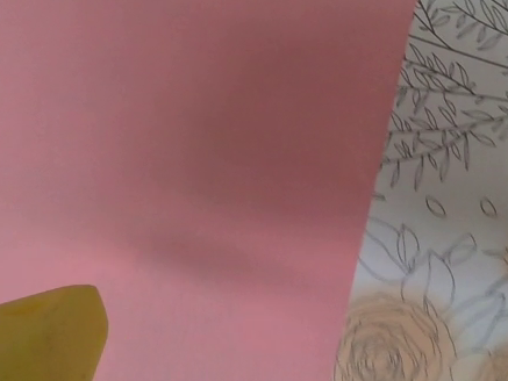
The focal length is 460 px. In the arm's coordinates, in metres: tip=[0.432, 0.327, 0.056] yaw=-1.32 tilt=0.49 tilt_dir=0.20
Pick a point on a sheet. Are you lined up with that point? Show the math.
Sheet: at (169, 108)
Where the gripper would land: (323, 259)
Offset right in the picture ≈ -0.043 m
Offset up in the picture ≈ 0.044 m
Picture right, in the arm's axes = (cos(yaw), sin(yaw)) = (cos(-1.32), sin(-1.32)) = (0.248, -0.969)
Picture up, in the arm's axes = (-sin(yaw), cos(yaw)) = (0.969, 0.248)
Move = offset right × picture right + offset up × picture up = -0.043 × (0.248, -0.969) + 0.044 × (0.969, 0.248) = (0.032, 0.053) m
Target = tip + move = (0.432, 0.327) + (0.032, 0.053) = (0.464, 0.380) m
Length of the move = √(0.032² + 0.053²) = 0.062 m
Lined up (within 0.02 m)? 0.062 ≥ 0.02, so no
